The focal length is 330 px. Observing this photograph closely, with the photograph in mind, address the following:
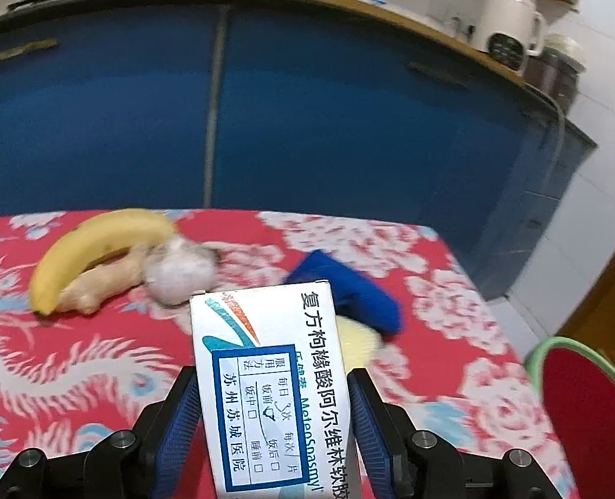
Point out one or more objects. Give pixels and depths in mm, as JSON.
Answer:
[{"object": "white medicine box", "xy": [272, 400], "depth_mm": 98}, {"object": "banana", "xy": [90, 251], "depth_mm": 225}, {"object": "blue cloth", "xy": [361, 297], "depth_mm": 213}, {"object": "garlic bulb", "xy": [180, 278], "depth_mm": 217}, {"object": "yellow sponge", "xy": [356, 346], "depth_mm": 205}]

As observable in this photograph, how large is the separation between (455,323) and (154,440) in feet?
0.889

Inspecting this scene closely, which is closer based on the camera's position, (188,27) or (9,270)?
(9,270)

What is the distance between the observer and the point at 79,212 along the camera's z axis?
0.303 metres

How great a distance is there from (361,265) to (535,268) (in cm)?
122.0

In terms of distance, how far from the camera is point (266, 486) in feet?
0.282

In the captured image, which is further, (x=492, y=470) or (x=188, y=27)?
(x=188, y=27)

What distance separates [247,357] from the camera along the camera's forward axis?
0.102 m

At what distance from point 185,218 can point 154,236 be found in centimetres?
6.7

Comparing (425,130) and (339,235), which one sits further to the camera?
(425,130)

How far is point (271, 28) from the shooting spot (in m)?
0.376

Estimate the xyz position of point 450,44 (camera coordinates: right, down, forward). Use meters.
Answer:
(0.246, -0.354, 0.454)

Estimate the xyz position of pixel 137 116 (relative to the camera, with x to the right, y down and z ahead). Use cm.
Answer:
(-21.8, -18.3, 37.8)

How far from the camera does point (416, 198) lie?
2.236 ft

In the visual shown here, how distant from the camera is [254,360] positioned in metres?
0.102

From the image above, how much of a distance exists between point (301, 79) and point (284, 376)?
17.43 inches

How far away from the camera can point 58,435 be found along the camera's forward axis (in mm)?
128

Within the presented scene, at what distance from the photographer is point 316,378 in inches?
4.11
